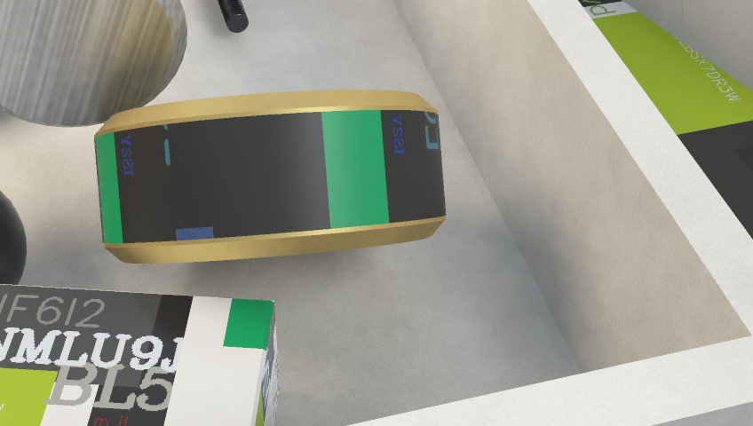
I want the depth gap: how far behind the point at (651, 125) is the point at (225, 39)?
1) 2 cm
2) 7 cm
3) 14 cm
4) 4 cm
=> 3
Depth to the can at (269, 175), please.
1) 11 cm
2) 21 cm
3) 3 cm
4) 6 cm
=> 2
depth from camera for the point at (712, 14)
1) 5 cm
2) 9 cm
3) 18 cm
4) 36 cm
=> 4
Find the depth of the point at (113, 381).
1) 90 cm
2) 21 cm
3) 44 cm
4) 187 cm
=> 2
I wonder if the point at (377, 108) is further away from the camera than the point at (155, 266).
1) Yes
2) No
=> 2
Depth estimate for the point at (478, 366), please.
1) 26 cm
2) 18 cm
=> 1
